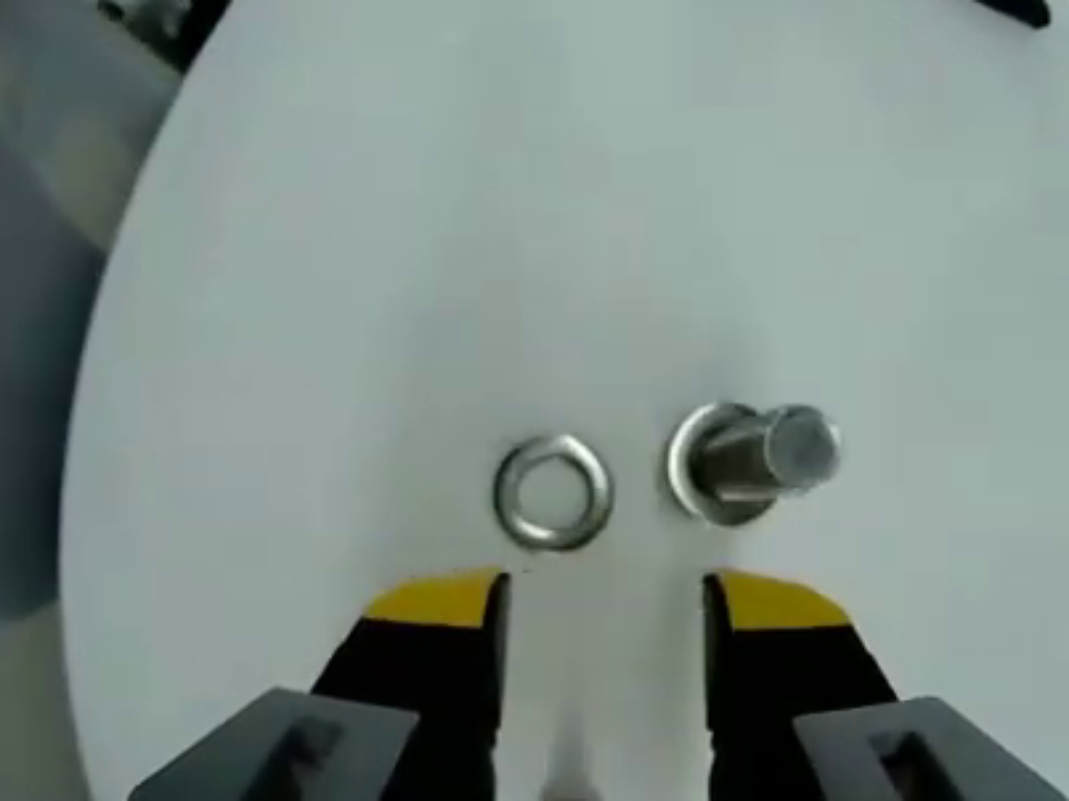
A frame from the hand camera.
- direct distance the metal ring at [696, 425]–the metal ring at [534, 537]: 2.3 inches.
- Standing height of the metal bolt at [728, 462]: 2.6 inches.
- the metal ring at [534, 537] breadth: 1.4 inches.
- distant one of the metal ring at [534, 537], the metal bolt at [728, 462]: The metal ring.
